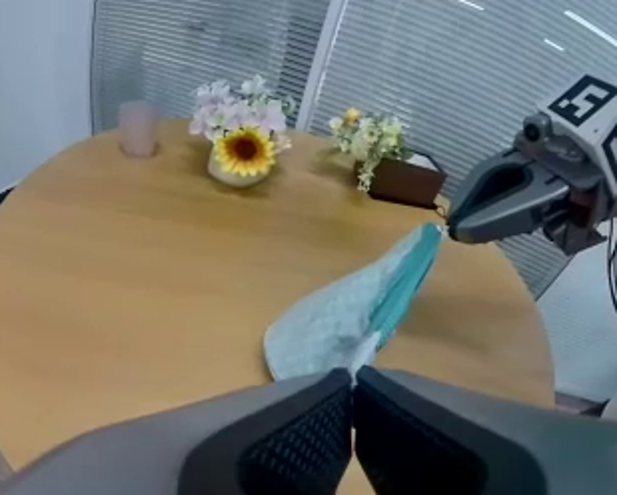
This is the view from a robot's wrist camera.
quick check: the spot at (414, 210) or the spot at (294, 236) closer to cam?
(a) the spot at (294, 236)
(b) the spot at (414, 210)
a
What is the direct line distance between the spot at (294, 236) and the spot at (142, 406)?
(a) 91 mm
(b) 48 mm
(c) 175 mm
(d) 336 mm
d
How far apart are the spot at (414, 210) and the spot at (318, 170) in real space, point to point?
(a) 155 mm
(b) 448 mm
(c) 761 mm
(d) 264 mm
d
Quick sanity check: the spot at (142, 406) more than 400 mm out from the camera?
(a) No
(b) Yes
a
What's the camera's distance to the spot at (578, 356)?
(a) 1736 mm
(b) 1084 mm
b
